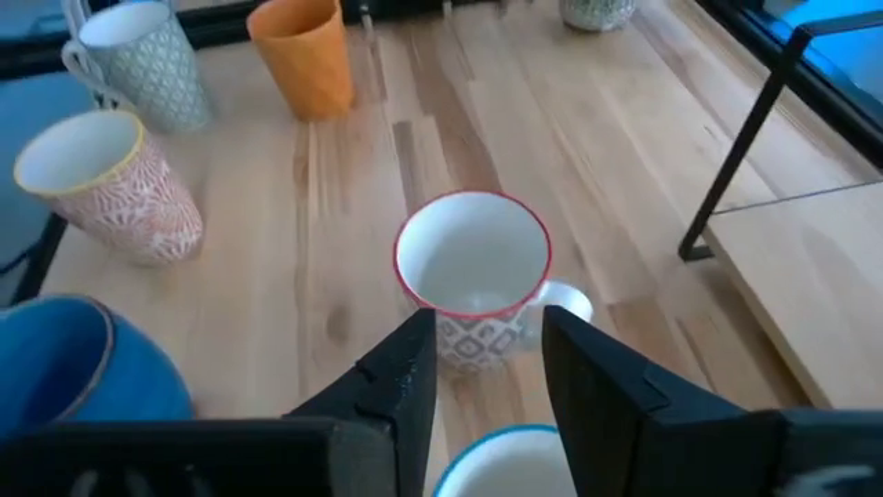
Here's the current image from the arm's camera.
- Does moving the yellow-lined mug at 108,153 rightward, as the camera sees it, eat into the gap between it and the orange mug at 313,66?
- yes
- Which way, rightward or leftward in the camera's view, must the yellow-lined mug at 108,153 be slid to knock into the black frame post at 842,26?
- rightward
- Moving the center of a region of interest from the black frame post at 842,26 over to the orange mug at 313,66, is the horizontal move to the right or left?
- left
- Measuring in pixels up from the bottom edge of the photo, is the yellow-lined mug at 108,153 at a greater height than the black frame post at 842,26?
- no
